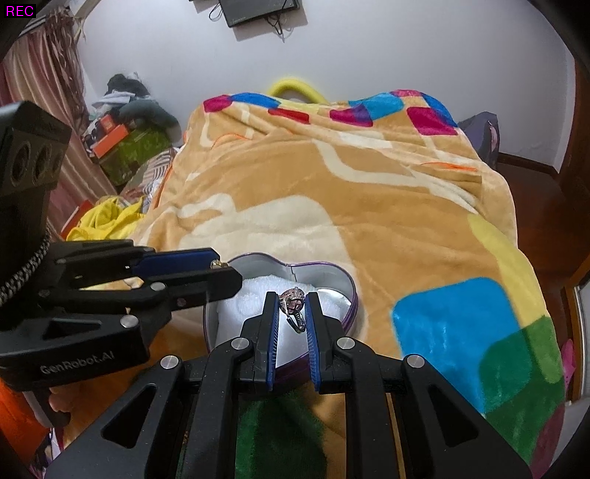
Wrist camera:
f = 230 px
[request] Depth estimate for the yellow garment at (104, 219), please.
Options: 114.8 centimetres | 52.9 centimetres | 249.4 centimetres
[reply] 52.9 centimetres
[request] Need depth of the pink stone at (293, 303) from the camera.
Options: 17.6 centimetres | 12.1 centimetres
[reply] 12.1 centimetres
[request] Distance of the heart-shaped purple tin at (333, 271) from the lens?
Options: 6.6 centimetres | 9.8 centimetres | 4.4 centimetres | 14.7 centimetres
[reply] 14.7 centimetres
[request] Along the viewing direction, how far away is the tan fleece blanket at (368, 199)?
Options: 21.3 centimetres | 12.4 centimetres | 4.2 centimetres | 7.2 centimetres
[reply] 21.3 centimetres
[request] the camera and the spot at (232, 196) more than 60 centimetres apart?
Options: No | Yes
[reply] No
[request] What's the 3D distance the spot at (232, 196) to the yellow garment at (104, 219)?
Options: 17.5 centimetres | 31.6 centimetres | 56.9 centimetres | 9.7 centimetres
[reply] 56.9 centimetres
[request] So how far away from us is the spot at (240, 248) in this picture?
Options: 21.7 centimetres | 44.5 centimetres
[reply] 21.7 centimetres
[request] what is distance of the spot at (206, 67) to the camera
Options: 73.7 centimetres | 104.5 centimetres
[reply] 104.5 centimetres
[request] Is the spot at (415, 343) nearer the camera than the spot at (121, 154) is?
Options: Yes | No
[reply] Yes
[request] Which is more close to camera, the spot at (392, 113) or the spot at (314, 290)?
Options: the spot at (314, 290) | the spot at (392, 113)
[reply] the spot at (314, 290)
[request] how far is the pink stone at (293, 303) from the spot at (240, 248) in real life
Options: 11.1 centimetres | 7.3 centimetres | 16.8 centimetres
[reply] 11.1 centimetres
